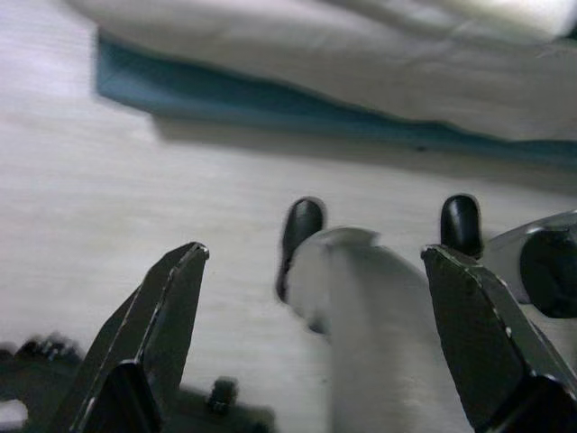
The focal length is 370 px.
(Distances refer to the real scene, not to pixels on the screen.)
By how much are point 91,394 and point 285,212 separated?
0.590 m

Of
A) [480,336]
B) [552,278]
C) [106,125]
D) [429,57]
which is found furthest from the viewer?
[106,125]

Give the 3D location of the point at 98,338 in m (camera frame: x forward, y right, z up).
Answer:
(0.072, -0.038, -0.024)

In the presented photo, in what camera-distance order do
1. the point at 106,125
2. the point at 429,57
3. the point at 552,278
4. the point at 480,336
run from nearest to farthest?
the point at 480,336
the point at 429,57
the point at 552,278
the point at 106,125

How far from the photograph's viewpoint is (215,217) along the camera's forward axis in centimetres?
64.3

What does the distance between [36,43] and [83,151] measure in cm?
18.1

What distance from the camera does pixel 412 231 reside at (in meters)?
0.669

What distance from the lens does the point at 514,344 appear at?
0.070 meters

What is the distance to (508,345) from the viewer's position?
7.1 cm

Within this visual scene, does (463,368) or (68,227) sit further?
(68,227)

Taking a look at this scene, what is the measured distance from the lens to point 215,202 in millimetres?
640

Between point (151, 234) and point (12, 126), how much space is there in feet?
0.957

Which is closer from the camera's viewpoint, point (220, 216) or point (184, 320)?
point (184, 320)

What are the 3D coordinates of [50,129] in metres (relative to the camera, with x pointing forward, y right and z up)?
(0.616, -0.410, 0.148)

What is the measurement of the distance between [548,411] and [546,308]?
378mm

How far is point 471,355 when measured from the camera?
0.083 meters

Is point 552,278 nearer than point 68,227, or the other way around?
point 552,278

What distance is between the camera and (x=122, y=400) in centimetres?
6.8

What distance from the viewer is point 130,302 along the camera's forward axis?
0.078m

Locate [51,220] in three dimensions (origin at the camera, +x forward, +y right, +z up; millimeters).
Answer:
(630, -416, -6)

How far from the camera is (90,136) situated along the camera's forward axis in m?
0.616

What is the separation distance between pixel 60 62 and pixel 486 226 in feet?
2.638

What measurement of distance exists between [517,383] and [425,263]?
4.8 cm
